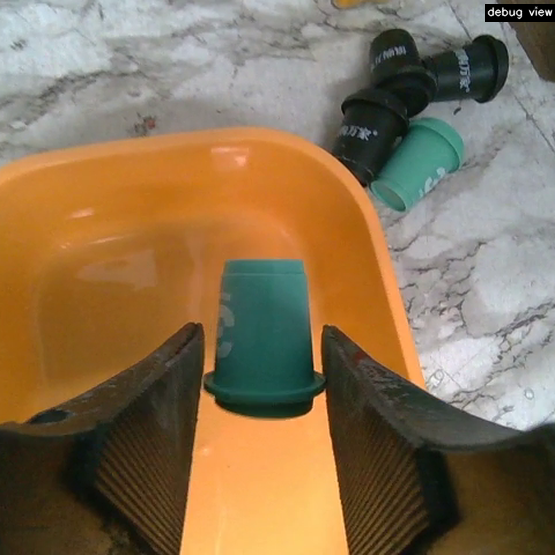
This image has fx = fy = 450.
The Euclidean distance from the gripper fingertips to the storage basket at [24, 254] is 108 millimetres.
